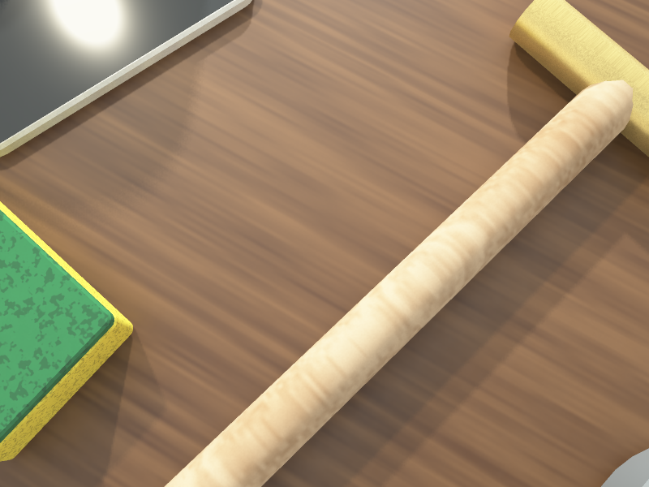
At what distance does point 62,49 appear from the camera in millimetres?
287

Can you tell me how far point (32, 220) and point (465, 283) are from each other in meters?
0.189

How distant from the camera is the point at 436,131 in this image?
0.939ft

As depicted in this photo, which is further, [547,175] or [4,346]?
[547,175]

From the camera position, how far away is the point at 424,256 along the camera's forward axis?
0.246 meters

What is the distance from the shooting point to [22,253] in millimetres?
237

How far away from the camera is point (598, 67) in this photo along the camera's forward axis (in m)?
0.268

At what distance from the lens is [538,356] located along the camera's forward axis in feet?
0.852

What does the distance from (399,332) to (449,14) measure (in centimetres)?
16.3

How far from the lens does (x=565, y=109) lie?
0.268 meters

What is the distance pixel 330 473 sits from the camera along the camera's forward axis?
0.247m

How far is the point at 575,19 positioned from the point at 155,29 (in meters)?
0.190

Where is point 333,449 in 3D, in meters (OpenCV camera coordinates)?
(0.003, 0.083, 0.249)

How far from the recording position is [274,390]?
0.771 ft

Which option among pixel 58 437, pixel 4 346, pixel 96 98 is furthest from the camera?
pixel 96 98

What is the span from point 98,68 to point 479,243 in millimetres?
188

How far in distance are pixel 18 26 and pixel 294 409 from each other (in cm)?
21.9

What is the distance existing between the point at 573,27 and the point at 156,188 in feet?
0.648

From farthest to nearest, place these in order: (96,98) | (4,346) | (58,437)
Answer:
(96,98), (58,437), (4,346)

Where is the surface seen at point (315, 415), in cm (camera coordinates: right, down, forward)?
(-0.3, 6.4, 23.0)

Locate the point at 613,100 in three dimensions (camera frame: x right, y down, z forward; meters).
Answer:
(0.123, -0.061, 0.263)

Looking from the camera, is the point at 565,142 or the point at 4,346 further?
the point at 565,142
